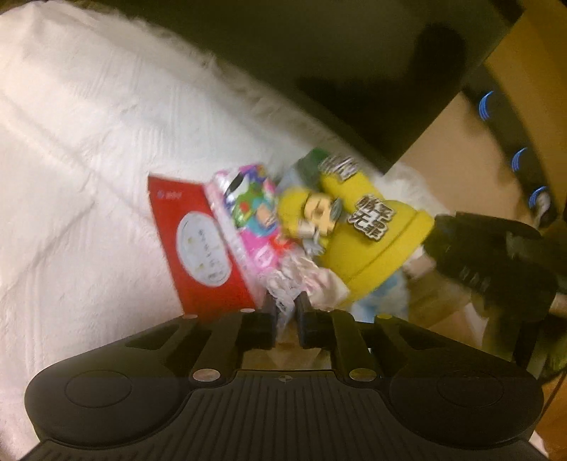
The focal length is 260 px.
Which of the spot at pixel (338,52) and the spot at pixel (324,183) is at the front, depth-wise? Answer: The spot at pixel (324,183).
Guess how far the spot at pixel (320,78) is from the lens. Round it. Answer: About 28cm.
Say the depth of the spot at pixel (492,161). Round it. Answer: About 41cm.
